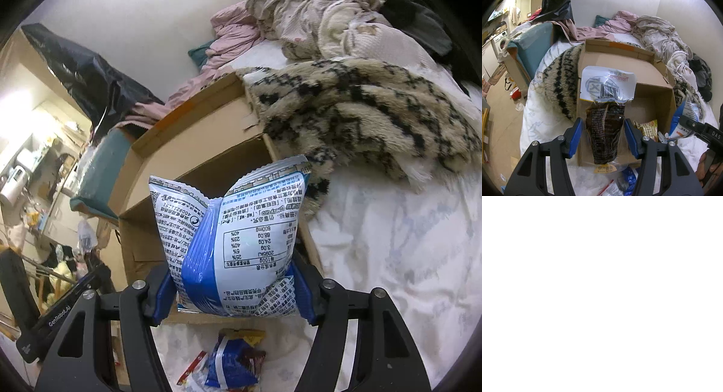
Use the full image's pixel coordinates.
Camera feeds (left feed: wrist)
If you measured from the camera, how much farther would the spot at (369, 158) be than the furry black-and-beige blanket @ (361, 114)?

It's 0.031 metres farther away.

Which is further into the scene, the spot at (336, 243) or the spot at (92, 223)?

The spot at (92, 223) is farther.

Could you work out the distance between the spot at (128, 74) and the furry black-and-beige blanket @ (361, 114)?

roughly 1.686 metres

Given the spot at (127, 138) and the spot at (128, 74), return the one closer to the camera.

That's the spot at (127, 138).

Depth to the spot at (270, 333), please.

It's roughly 0.207 metres from the lens.

